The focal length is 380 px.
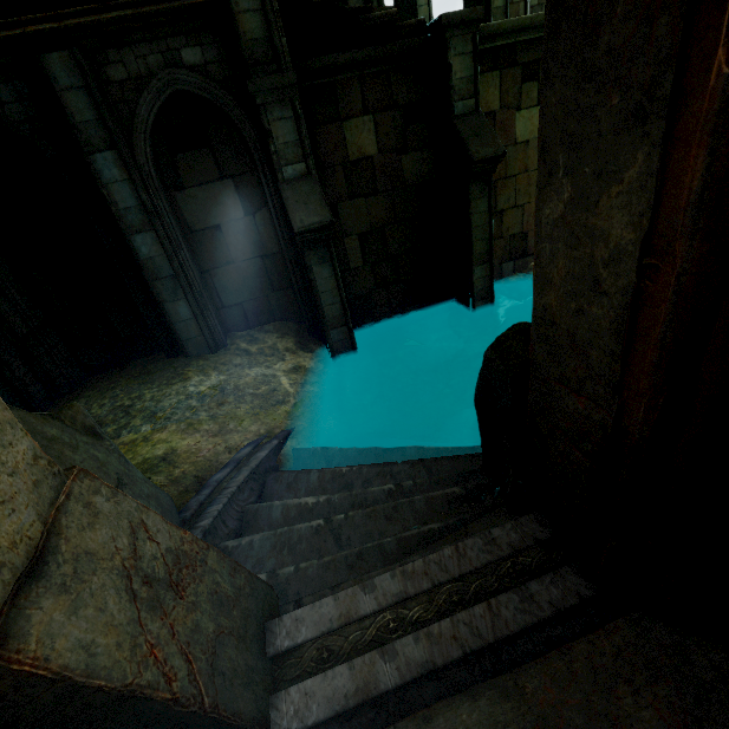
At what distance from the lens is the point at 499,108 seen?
7737mm

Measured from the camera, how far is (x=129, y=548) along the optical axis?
1549 millimetres

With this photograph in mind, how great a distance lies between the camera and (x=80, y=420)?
3.23 m

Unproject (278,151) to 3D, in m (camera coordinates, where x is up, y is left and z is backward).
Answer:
(3.60, 1.46, -6.32)

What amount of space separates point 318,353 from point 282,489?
383cm

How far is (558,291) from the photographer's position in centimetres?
157

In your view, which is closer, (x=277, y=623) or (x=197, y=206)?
(x=277, y=623)

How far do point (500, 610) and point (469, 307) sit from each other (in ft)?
24.3

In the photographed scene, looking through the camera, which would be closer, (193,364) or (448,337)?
(193,364)

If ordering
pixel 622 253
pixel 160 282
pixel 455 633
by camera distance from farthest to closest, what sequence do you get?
pixel 160 282
pixel 455 633
pixel 622 253

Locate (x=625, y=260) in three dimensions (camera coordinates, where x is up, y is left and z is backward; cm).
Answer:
(34, -85, -123)

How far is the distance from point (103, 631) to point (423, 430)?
5.44m

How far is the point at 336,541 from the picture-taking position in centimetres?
341

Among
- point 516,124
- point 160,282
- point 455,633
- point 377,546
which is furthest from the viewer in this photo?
point 516,124

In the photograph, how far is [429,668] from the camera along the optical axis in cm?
173

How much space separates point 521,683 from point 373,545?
150 cm

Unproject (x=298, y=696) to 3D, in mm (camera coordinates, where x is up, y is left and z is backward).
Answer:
(-1500, 300, -1728)

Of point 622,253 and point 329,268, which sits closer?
point 622,253

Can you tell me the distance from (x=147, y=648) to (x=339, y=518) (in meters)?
2.34

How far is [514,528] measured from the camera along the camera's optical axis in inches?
86.5

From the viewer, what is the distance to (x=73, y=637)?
1182mm

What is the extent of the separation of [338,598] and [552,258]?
1.99 m

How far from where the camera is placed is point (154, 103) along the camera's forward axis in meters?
5.84
